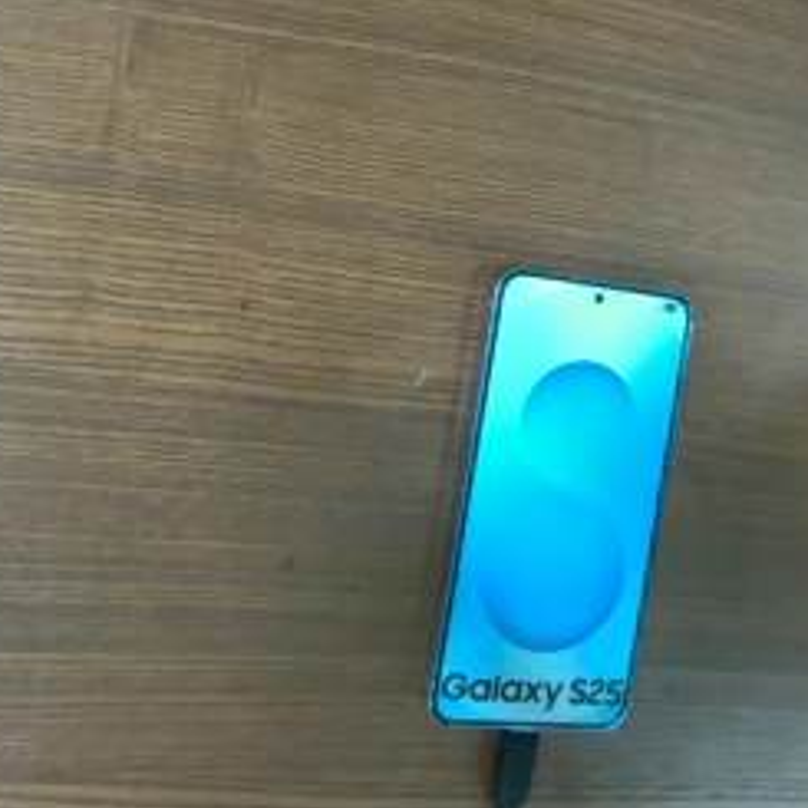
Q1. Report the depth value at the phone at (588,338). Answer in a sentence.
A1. In camera coordinates, the phone at (588,338) has a depth of 34 centimetres.

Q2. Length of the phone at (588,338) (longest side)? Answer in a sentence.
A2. Based on the photo, the length of the phone at (588,338) is estimated at 14 centimetres.

